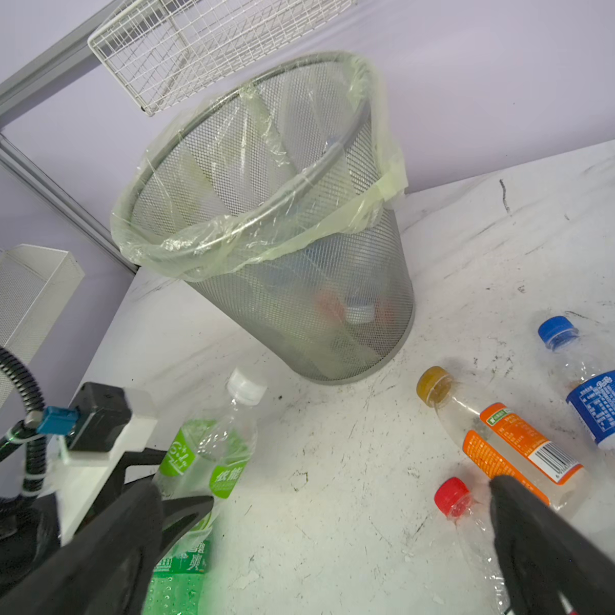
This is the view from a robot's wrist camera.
- Sideways, where's the blue-capped bottle at x=614, y=411 compared to the fingertips? Measure in cm. A rough figure will do.
- right by 24 cm
- The blue-capped bottle at x=614, y=411 is how far from the camera? Measure in cm. A rough figure will do.
- about 28 cm
